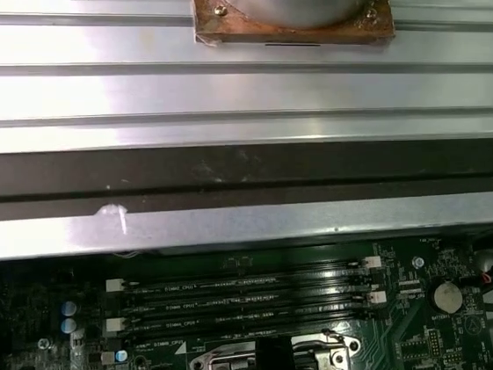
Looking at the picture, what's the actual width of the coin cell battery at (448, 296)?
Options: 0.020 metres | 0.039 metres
0.020 metres
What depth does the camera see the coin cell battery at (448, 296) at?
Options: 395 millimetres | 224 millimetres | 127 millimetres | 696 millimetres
224 millimetres
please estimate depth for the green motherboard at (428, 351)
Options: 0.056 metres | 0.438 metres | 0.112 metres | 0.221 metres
0.221 metres
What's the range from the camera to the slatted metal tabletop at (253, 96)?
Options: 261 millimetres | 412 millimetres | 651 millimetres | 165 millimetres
261 millimetres
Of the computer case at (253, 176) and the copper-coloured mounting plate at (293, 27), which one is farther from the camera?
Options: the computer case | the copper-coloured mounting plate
the copper-coloured mounting plate
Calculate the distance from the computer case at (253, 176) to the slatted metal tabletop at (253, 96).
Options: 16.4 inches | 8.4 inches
8.4 inches
